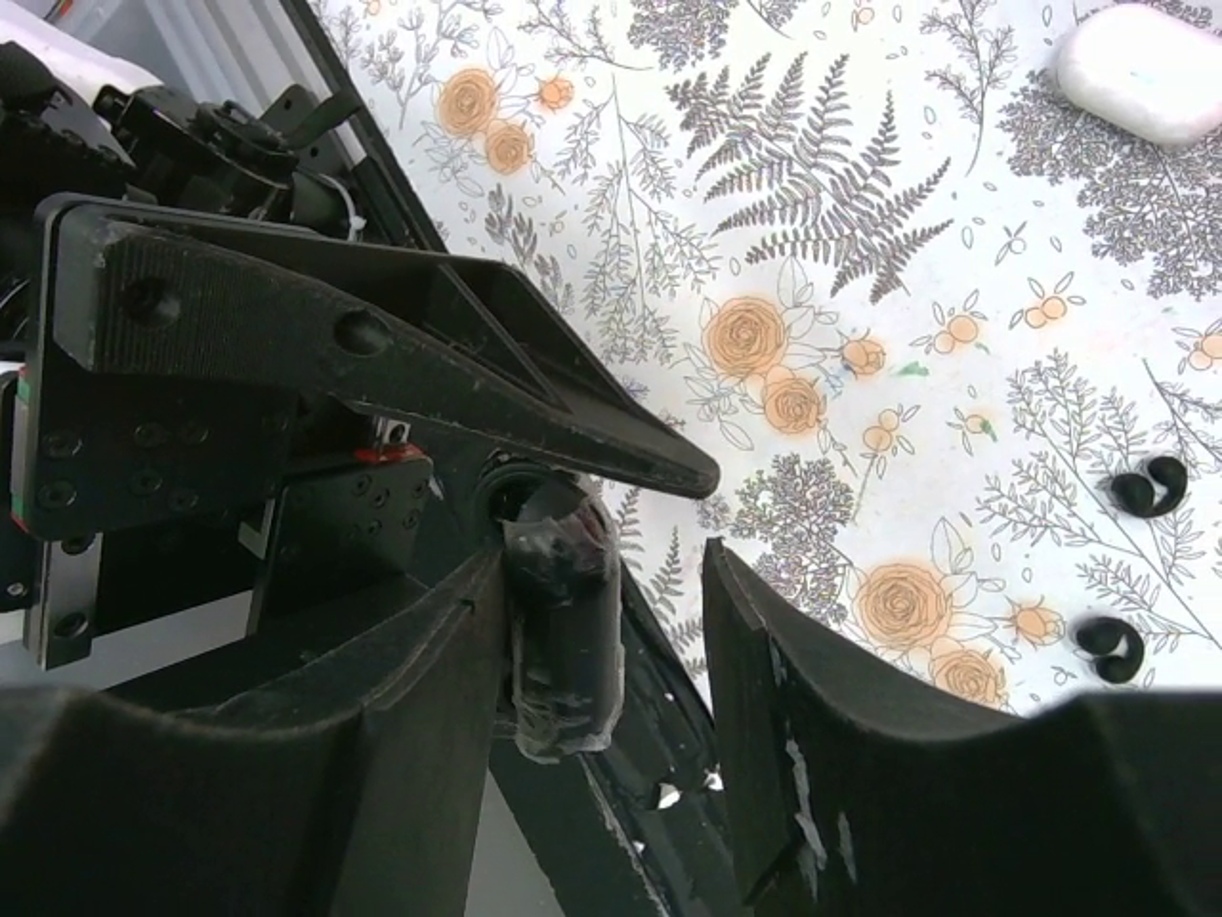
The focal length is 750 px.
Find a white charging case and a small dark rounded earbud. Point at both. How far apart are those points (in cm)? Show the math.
White charging case: pixel (1135, 65), depth ≈ 29.2 cm
Small dark rounded earbud: pixel (1131, 488), depth ≈ 30.1 cm
Gap across the image ≈ 16.6 cm
Depth gap = 30.1 - 29.2 = 0.9 cm
Straight-line distance = √(gap across the image² + depth gap²) = √(16.6² + 0.9²) = 16.6 cm
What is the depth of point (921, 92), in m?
0.342
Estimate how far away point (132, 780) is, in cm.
3.9
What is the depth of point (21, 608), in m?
0.147
